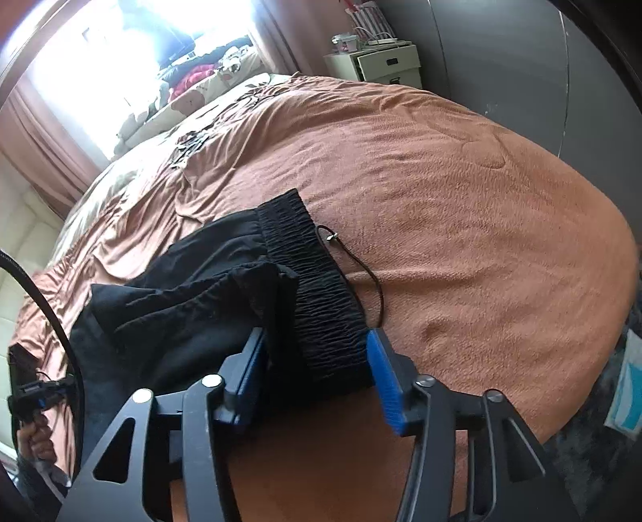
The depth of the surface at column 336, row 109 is 36.7 centimetres.
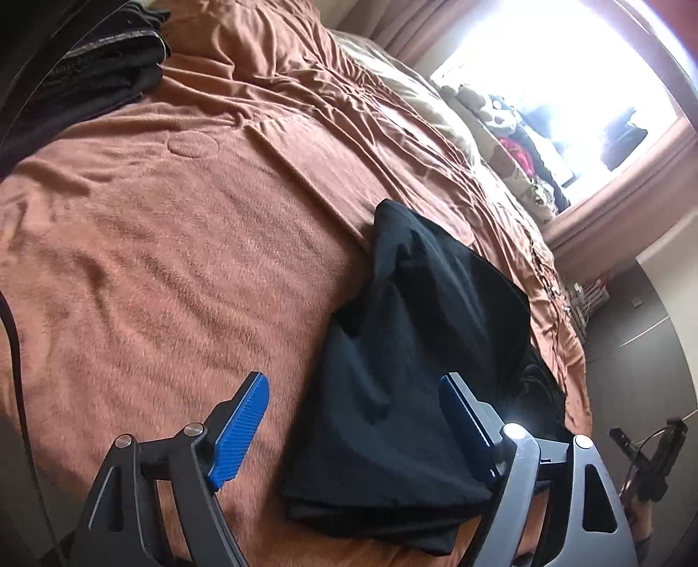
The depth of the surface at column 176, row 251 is 14.5 centimetres.
